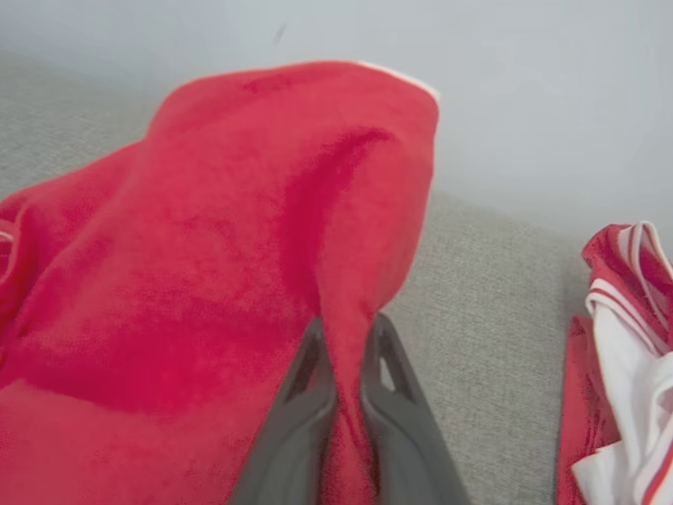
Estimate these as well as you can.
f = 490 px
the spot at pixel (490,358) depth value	8.0 inches.
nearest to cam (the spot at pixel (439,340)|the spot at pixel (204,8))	The spot at pixel (439,340).
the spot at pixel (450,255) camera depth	9.9 inches.
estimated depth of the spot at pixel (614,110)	14.5 inches.
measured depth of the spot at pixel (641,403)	6.4 inches.
